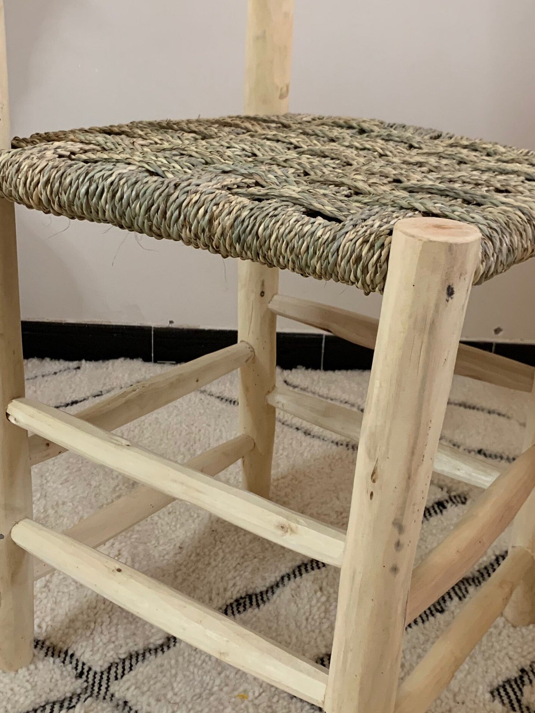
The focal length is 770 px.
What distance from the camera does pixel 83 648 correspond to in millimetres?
671

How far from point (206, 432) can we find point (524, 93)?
66 cm

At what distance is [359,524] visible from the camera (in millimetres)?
420

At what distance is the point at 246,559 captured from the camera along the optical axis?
0.80 metres

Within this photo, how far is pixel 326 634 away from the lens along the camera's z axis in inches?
27.6

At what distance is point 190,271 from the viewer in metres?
1.21

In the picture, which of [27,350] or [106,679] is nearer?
[106,679]

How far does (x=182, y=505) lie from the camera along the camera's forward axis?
34.6 inches

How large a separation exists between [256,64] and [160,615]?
508mm

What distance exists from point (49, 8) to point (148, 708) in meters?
0.91

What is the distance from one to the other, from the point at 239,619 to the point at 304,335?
61cm

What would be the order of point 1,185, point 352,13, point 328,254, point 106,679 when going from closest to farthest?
point 328,254 → point 1,185 → point 106,679 → point 352,13

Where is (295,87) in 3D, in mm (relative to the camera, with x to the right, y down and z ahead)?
(40, -382, 1107)

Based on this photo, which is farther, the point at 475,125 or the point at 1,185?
the point at 475,125

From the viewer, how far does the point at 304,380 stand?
122 centimetres

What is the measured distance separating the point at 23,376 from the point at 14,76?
0.69m

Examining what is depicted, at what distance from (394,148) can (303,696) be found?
1.38 ft

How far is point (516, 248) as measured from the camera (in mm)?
427

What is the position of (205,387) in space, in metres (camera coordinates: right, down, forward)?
(-0.09, 0.05, 1.16)

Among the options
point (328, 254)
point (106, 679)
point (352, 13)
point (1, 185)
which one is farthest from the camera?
point (352, 13)

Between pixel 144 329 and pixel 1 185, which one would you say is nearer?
pixel 1 185

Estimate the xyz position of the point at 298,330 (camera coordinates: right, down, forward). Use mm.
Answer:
(50, -42, 1245)

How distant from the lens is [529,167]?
1.89ft
